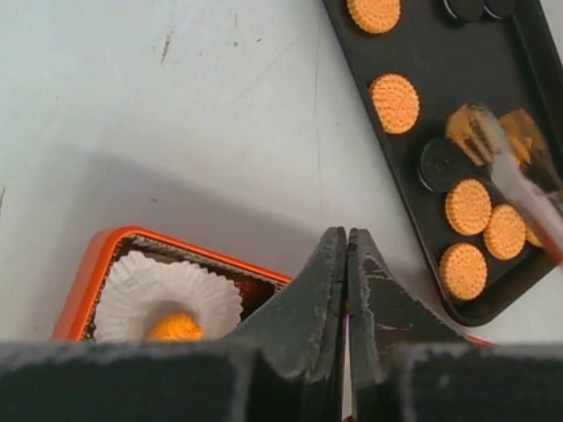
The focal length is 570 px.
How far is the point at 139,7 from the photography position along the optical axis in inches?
14.74

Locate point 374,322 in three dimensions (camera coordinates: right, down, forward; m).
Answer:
(0.014, 0.016, 0.085)

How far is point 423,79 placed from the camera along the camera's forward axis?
473 millimetres

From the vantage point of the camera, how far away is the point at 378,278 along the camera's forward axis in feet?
0.346

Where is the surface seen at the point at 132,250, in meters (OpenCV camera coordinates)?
(-0.086, 0.023, 0.351)

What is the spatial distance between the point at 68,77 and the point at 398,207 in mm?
256

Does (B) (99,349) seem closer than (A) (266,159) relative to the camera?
Yes

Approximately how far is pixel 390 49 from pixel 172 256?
246 mm

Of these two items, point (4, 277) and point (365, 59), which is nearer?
point (4, 277)

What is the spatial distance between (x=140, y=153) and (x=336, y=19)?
174 mm

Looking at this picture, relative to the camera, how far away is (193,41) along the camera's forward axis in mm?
389

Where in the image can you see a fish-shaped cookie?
[521, 135]

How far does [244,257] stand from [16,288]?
0.442 feet

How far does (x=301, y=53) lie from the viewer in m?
0.424

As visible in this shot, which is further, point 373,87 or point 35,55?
point 373,87

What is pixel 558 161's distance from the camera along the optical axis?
545 mm

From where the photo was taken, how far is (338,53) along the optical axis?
0.438m

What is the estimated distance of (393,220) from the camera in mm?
453
